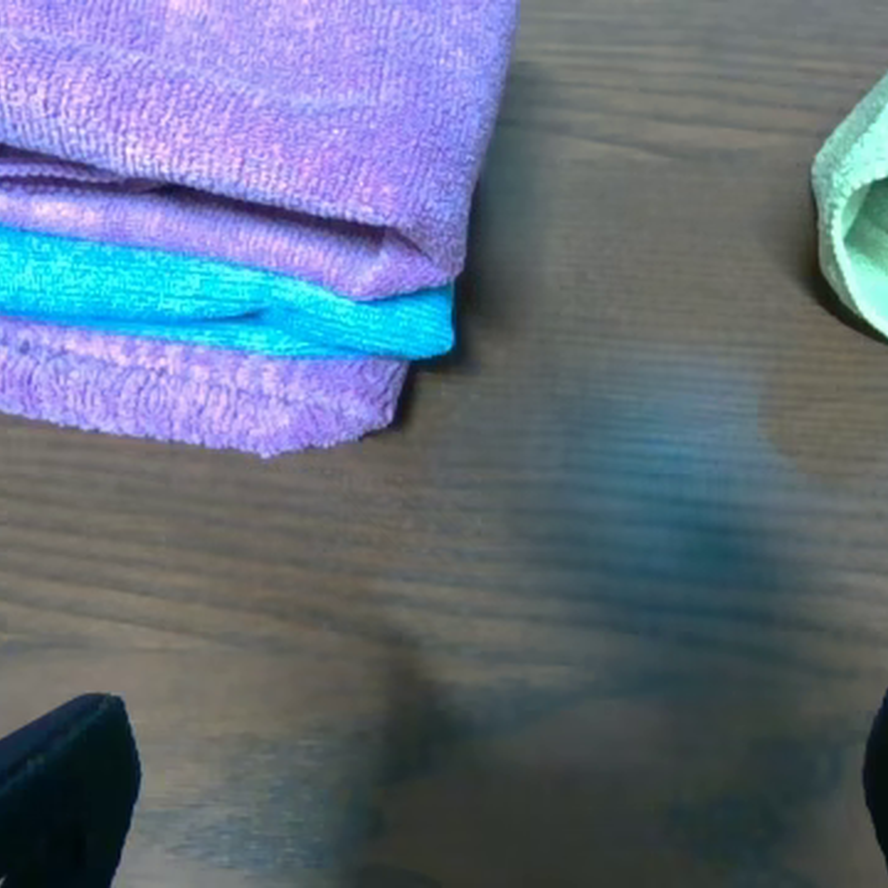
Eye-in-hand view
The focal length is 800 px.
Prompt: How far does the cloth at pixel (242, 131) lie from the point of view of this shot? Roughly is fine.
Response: 16 centimetres

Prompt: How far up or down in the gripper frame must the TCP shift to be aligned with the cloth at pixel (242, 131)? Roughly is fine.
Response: 6 centimetres up

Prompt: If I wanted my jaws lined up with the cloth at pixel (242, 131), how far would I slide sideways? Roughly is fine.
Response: 5 centimetres to the left

